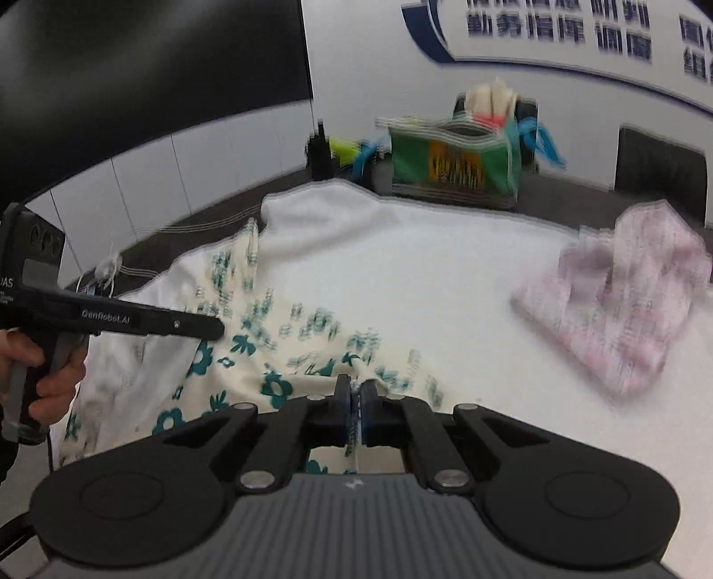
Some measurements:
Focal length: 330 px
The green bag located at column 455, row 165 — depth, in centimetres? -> Approx. 56.9 cm
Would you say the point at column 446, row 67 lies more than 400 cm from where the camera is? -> No
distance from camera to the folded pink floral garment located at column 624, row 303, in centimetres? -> Approx. 25.3 cm
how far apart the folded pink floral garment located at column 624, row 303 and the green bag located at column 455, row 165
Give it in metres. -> Approx. 0.417 m
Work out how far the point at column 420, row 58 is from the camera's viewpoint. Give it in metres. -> Approx. 2.094 m
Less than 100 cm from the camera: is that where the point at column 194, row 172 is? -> No
